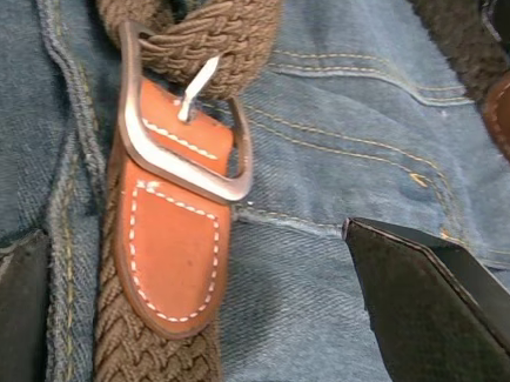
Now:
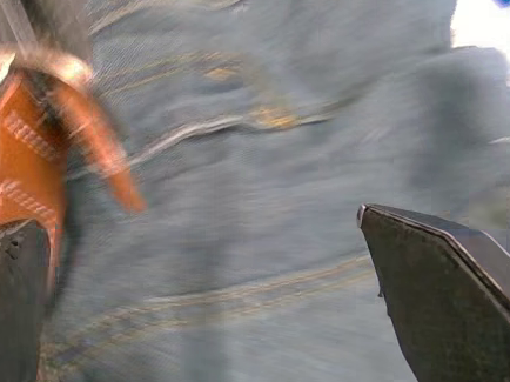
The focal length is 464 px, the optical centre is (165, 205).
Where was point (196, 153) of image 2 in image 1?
hidden
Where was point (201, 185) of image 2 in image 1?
hidden
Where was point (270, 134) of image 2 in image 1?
hidden
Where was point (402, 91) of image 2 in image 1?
out of view
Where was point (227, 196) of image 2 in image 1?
hidden
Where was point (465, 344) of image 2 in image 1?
on the gripper
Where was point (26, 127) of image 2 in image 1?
moved
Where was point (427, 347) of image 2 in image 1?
on the gripper
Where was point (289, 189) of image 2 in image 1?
hidden
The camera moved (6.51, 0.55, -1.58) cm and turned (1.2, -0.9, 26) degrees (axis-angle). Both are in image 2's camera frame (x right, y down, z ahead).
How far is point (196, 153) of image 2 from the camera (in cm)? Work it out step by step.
Same point in image 1: hidden, so can't triangulate
Depth by eye: about 16.7 cm
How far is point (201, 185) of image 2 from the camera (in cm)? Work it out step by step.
Same point in image 1: hidden, so can't triangulate
Depth by eye: about 16.1 cm
